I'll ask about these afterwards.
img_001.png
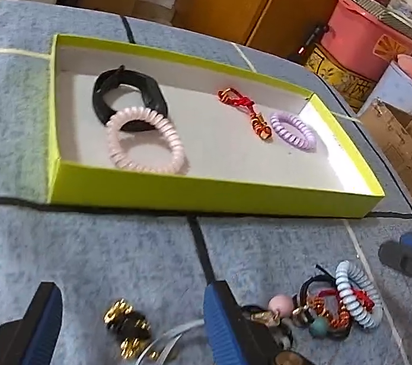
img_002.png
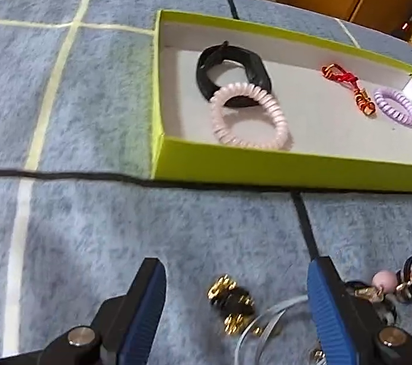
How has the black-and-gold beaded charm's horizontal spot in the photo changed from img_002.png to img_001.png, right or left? left
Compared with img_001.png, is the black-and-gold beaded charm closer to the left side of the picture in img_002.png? no
